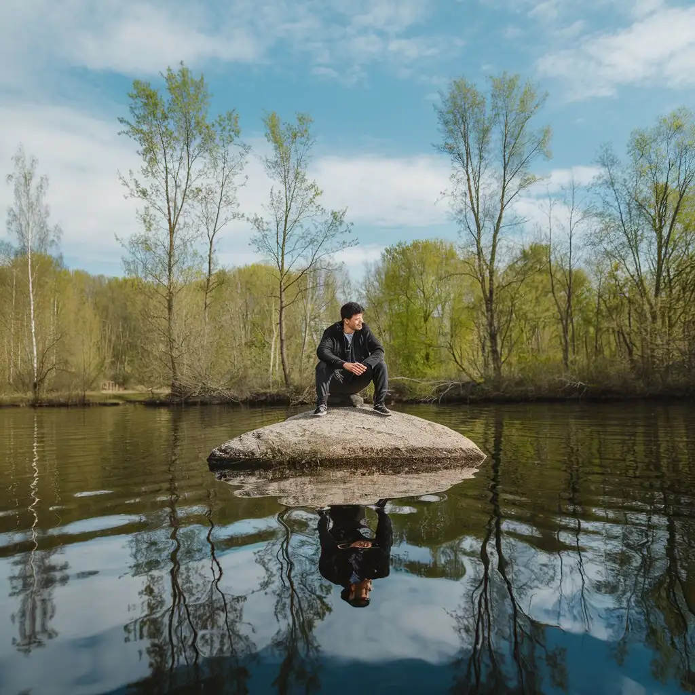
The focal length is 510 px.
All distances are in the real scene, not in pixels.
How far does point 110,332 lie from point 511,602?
2036 inches

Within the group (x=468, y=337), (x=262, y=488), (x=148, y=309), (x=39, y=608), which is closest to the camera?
(x=39, y=608)

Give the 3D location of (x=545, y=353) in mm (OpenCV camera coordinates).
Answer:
(12274, 400, 31516)

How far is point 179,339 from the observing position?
24.1 meters

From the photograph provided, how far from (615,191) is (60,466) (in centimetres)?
2533

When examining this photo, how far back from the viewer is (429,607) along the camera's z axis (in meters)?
2.38

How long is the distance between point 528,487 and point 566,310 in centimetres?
2540

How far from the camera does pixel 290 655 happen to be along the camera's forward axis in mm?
1985

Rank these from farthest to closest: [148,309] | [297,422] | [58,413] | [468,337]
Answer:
[468,337]
[148,309]
[58,413]
[297,422]

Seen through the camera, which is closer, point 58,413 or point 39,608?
point 39,608

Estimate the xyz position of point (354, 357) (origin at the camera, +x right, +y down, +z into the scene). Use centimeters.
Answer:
(10, 14, 714)

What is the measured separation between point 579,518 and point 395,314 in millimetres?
26046

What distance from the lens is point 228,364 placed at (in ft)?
83.7

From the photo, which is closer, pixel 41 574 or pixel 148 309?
pixel 41 574

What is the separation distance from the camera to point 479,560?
9.72ft

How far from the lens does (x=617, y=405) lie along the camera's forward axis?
18.9 meters

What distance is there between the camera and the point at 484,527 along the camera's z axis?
11.8 ft

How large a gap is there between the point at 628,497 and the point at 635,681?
3.08m

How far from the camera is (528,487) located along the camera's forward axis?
16.1 feet

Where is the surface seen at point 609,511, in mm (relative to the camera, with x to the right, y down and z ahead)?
(2066, 1294, 4012)

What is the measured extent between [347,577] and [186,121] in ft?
80.1

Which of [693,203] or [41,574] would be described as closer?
[41,574]

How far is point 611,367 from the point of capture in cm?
2217
